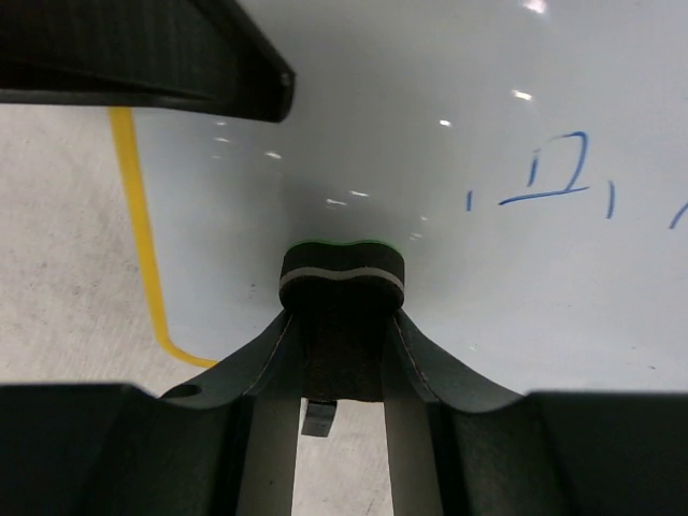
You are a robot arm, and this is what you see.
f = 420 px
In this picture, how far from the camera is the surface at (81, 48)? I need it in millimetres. 86 millimetres
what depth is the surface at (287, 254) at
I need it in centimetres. 14.9 centimetres
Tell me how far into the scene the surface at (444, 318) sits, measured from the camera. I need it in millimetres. 174 millimetres
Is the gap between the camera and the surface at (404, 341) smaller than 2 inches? nope
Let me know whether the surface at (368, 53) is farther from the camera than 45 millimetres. yep
